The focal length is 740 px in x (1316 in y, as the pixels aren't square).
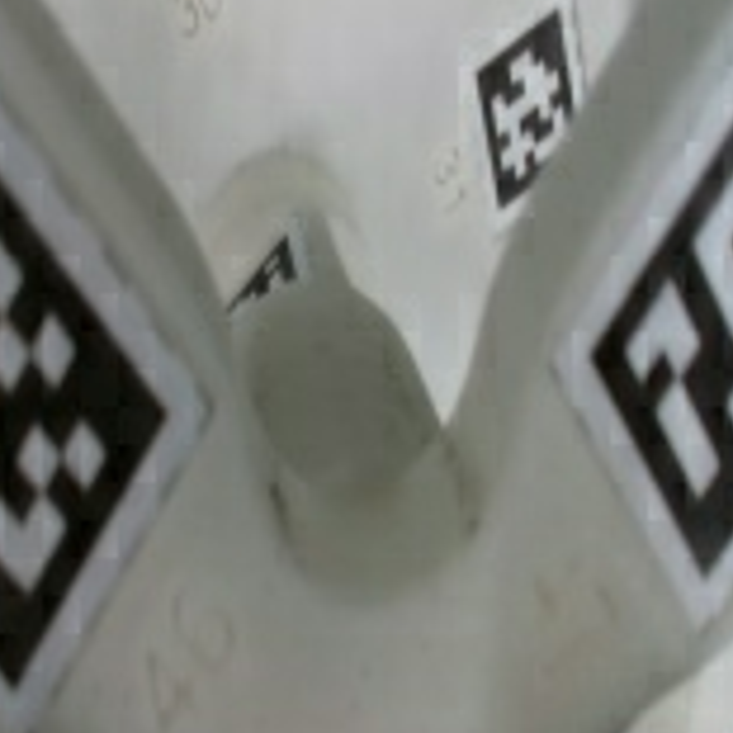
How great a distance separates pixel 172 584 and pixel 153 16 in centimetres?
11.0

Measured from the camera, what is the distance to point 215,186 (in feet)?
0.527

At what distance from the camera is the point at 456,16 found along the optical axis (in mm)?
169

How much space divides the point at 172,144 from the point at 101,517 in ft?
0.347

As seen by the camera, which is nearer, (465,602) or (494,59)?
(465,602)

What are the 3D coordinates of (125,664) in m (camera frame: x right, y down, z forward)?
(-0.021, 0.014, 0.062)

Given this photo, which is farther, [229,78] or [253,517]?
[229,78]

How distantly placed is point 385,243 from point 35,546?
124mm

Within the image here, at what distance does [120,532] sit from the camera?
0.060 meters

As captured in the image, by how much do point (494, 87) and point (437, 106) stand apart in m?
0.013

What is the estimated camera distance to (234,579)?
0.062 m

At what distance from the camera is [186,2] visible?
156 millimetres

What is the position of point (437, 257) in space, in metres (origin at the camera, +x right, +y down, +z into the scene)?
(0.017, -0.014, 0.178)

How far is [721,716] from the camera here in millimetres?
195

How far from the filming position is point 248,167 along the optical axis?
6.39 inches

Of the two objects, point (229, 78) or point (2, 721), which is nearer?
point (2, 721)

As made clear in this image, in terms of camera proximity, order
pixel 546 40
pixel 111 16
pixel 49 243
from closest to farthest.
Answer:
pixel 49 243 < pixel 111 16 < pixel 546 40

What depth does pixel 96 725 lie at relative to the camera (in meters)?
0.063

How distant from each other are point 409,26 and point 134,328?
0.396 feet

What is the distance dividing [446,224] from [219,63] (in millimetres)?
57

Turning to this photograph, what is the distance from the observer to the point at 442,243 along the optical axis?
179 mm

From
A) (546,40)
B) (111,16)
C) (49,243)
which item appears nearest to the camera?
(49,243)

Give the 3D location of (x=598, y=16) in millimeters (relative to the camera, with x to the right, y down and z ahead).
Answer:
(52, -45, 175)
